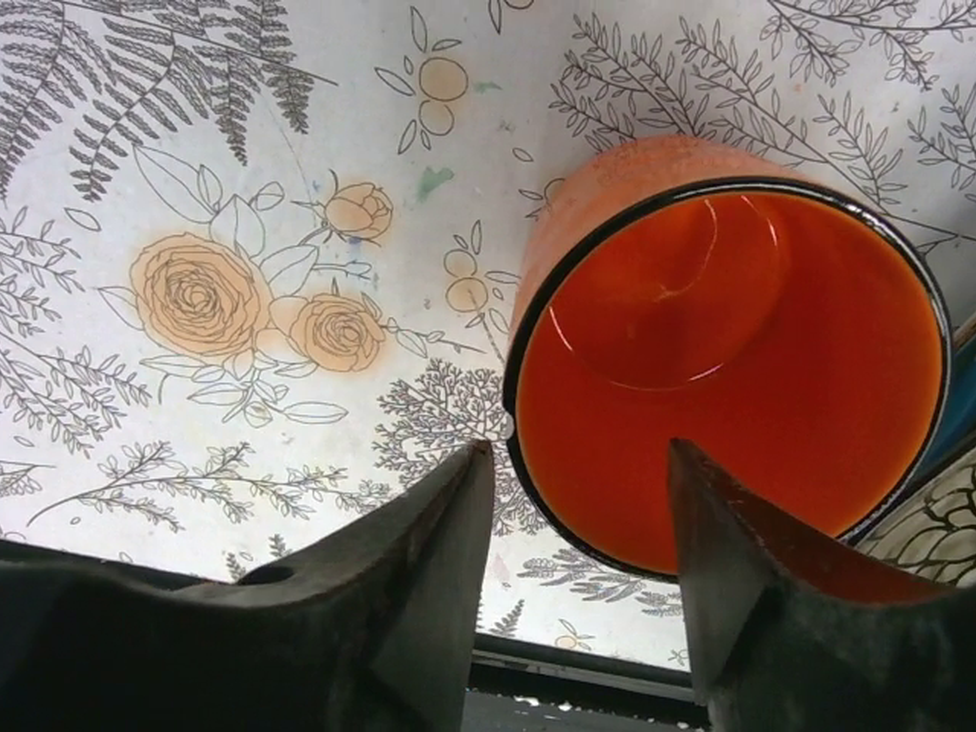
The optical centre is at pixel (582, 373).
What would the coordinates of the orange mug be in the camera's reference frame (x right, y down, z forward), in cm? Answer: (4.6, -1.6, 20.3)
